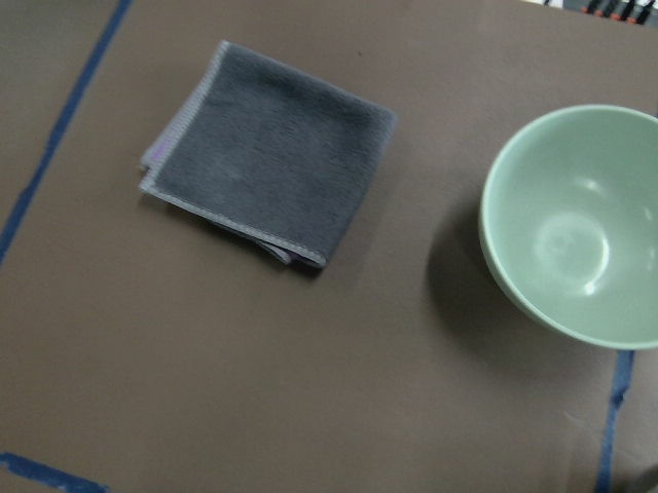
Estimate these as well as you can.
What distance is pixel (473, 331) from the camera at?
29.3 cm.

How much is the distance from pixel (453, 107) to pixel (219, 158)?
16.6 cm.

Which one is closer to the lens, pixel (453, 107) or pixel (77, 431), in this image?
Pixel (77, 431).

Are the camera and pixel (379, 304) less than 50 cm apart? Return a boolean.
True

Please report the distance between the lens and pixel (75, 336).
29.9 cm.

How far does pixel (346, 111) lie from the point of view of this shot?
31.7 cm.

